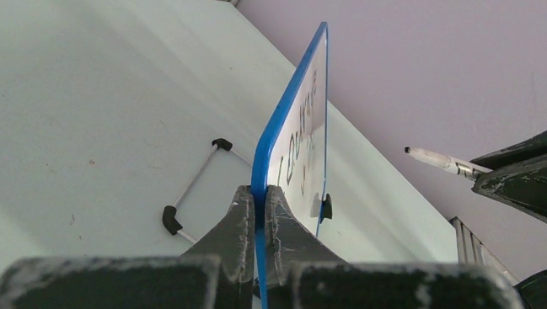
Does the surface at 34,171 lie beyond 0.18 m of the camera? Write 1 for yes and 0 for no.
1
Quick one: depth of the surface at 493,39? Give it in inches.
Approximately 26.9 in.
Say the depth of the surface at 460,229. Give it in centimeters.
Approximately 80.0 cm.
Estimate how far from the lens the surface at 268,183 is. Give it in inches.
Approximately 5.6 in.
